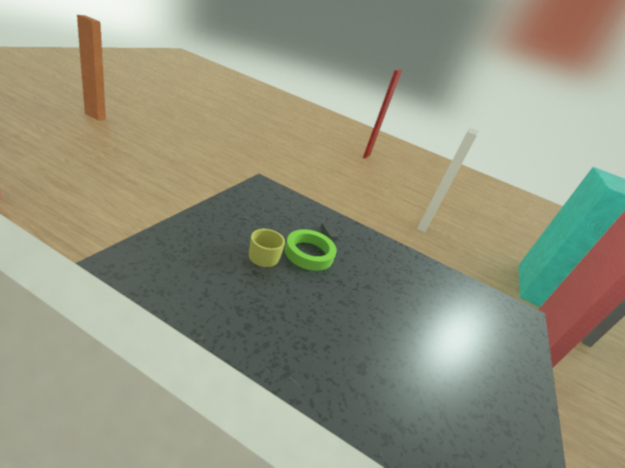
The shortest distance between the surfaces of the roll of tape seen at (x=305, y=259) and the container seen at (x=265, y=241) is 17 millimetres.
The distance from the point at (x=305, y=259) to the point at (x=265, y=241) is 89 millimetres.
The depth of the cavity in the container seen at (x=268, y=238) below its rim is 41 millimetres.
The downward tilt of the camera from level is 33°.
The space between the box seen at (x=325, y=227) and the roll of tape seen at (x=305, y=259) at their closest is 24 millimetres.
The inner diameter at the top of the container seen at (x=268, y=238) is 57 millimetres.
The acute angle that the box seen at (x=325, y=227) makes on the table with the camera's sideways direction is 68°.
